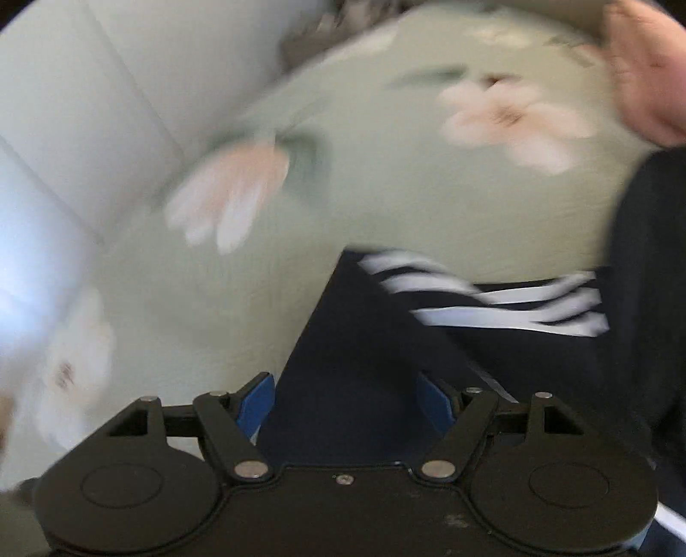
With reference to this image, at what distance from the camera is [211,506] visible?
0.04m

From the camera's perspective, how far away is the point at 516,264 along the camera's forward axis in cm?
21.8

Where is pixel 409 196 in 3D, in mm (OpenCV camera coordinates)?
(54, -90, 268)

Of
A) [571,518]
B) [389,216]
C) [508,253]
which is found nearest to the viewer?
[571,518]

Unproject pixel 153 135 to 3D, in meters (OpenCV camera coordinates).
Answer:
(-0.669, -0.558, 0.840)

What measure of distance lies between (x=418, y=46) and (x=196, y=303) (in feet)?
1.88

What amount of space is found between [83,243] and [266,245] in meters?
1.01

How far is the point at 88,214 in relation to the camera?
78.1cm

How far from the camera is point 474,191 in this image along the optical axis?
0.26m

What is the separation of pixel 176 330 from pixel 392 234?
0.20 m

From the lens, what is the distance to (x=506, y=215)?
0.793ft

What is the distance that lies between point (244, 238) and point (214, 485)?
261 millimetres

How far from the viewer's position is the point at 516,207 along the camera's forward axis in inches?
9.60

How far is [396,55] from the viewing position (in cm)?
43.6

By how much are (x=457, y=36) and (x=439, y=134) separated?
1.352ft

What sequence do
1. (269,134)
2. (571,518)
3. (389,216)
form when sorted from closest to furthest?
(571,518) < (389,216) < (269,134)

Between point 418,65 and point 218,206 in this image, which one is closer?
point 218,206

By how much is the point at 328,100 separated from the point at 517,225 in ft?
1.01

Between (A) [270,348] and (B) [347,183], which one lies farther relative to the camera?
(B) [347,183]

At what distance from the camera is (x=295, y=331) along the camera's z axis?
0.23m

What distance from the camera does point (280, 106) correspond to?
40.3 cm

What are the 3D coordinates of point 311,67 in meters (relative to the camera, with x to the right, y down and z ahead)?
(-0.066, -0.418, 0.466)

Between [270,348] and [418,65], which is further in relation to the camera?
[418,65]
